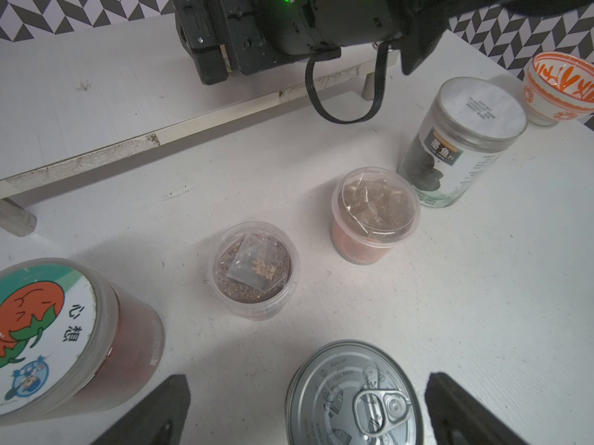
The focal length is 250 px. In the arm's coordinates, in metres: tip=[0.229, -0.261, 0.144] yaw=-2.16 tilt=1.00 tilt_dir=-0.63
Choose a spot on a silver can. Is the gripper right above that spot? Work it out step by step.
Silver can: at (350, 396)
Where the gripper would land: (289, 384)
Error right in the picture ≈ 0.034 m
Error up in the picture ≈ -0.005 m
Picture right, in the arm's axes = (cos(yaw), sin(yaw)) = (cos(-2.16), sin(-2.16)) = (-0.556, -0.831)
Picture up, in the arm's axes = (-sin(yaw), cos(yaw)) = (0.831, -0.556)
Move = error right × picture right + error up × picture up = 0.034 × (-0.556, -0.831) + (-0.005) × (0.831, -0.556) = (-0.023, -0.025) m
New position = tip + move = (0.229, -0.261) + (-0.023, -0.025) = (0.206, -0.286) m
Distance to move = √((-0.023)² + (-0.025)²) = 0.034 m
Lined up (within 0.02 m)? 0.034 ≥ 0.02, so no
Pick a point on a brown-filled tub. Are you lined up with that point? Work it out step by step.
Brown-filled tub: at (253, 270)
Where the gripper would land: (289, 384)
Error right in the picture ≈ -0.028 m
Error up in the picture ≈ 0.070 m
Picture right, in the arm's axes = (cos(yaw), sin(yaw)) = (cos(-2.16), sin(-2.16)) = (-0.556, -0.831)
Picture up, in the arm's axes = (-sin(yaw), cos(yaw)) = (0.831, -0.556)
Move = error right × picture right + error up × picture up = -0.028 × (-0.556, -0.831) + 0.070 × (0.831, -0.556) = (0.074, -0.016) m
New position = tip + move = (0.229, -0.261) + (0.074, -0.016) = (0.303, -0.277) m
Distance to move = √(0.074² + (-0.016)²) = 0.076 m
Lined up (within 0.02 m)? 0.076 ≥ 0.02, so no
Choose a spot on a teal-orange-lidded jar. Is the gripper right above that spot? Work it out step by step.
Teal-orange-lidded jar: at (13, 342)
Where the gripper would land: (289, 384)
Error right in the picture ≈ -0.149 m
Error up in the picture ≈ 0.018 m
Picture right, in the arm's axes = (cos(yaw), sin(yaw)) = (cos(-2.16), sin(-2.16)) = (-0.556, -0.831)
Picture up, in the arm's axes = (-sin(yaw), cos(yaw)) = (0.831, -0.556)
Move = error right × picture right + error up × picture up = -0.149 × (-0.556, -0.831) + 0.018 × (0.831, -0.556) = (0.098, 0.114) m
New position = tip + move = (0.229, -0.261) + (0.098, 0.114) = (0.327, -0.147) m
Distance to move = √(0.098² + 0.114²) = 0.150 m
Lined up (within 0.02 m)? 0.150 ≥ 0.02, so no
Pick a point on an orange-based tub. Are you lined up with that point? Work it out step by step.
Orange-based tub: at (375, 216)
Where the gripper would land: (289, 384)
Error right in the picture ≈ 0.073 m
Error up in the picture ≈ 0.121 m
Picture right, in the arm's axes = (cos(yaw), sin(yaw)) = (cos(-2.16), sin(-2.16)) = (-0.556, -0.831)
Picture up, in the arm's axes = (-sin(yaw), cos(yaw)) = (0.831, -0.556)
Move = error right × picture right + error up × picture up = 0.073 × (-0.556, -0.831) + 0.121 × (0.831, -0.556) = (0.060, -0.128) m
New position = tip + move = (0.229, -0.261) + (0.060, -0.128) = (0.289, -0.389) m
Distance to move = √(0.060² + (-0.128)²) = 0.141 m
Lined up (within 0.02 m)? 0.141 ≥ 0.02, so no
